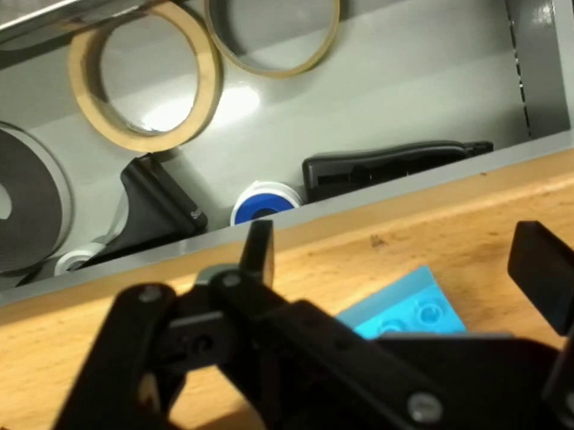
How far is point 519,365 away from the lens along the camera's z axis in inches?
3.33

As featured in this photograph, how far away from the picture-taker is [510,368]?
3.31 inches

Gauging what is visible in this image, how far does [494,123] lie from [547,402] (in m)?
0.25

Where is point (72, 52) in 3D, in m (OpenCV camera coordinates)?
(-0.142, -0.107, 0.301)

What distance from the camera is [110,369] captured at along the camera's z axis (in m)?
0.09

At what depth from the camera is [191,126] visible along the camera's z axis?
11.96 inches

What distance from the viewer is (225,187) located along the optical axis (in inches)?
12.80

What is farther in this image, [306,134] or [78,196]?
[78,196]

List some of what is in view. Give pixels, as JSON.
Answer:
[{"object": "blue lego brick", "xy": [408, 307]}, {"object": "tan tape ring", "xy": [209, 77]}]

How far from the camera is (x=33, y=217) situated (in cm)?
34.0

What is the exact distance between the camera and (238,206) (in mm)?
310

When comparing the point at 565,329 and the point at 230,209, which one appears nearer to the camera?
the point at 565,329

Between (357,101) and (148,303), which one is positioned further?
(357,101)

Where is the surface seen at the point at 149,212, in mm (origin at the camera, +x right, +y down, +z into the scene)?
(-92, -2, 301)

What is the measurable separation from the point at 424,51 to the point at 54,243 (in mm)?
300

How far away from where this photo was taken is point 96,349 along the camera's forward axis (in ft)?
0.30

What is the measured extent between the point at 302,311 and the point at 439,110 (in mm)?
234
